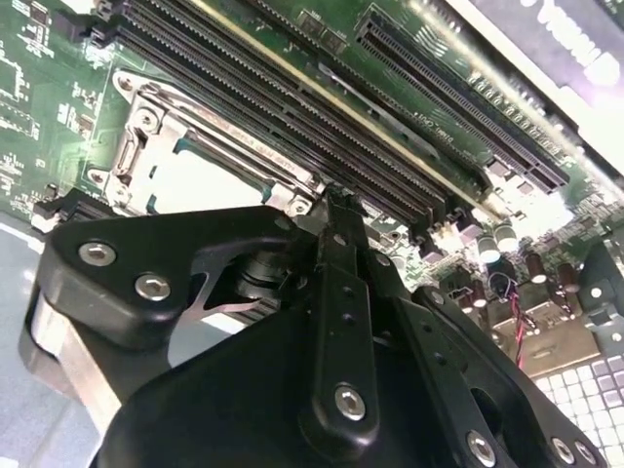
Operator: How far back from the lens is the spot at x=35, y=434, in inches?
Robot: 6.6
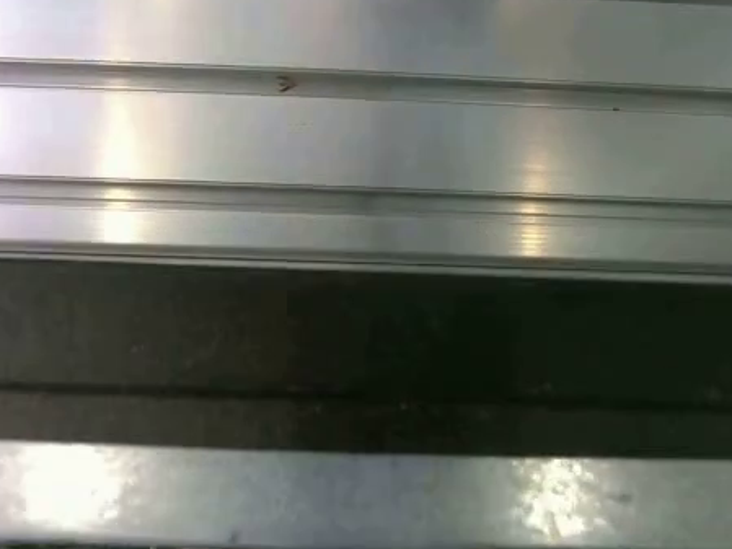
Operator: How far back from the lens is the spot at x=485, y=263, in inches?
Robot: 9.1
